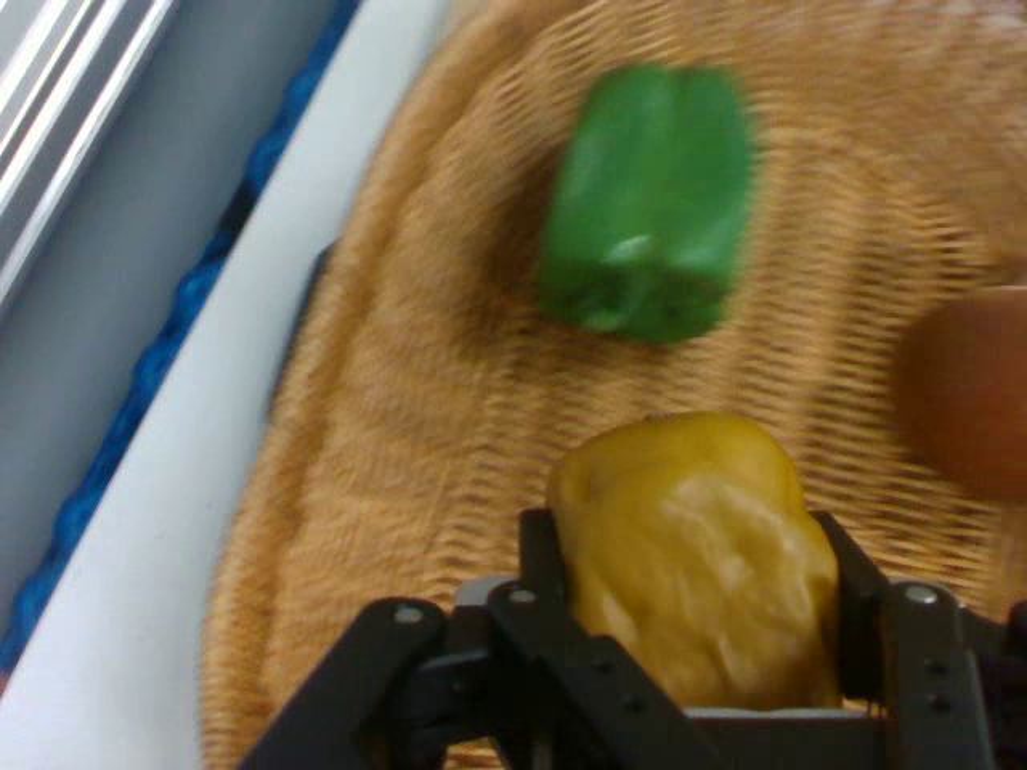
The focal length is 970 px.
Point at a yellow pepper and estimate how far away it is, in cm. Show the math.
Position in the image: (698, 554)
Edges: (569, 570), (835, 556)
Size in pixels = sqrt((835 - 569)^2 + (570 - 556)^2) = 266 px
Actual size ≈ 4.2 cm
Depth = focal length * actual size / size in pixels = 970 * 4.2 / 266 = 15.3 cm
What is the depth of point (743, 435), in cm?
17.1
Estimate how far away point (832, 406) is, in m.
0.333
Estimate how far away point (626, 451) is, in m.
0.170
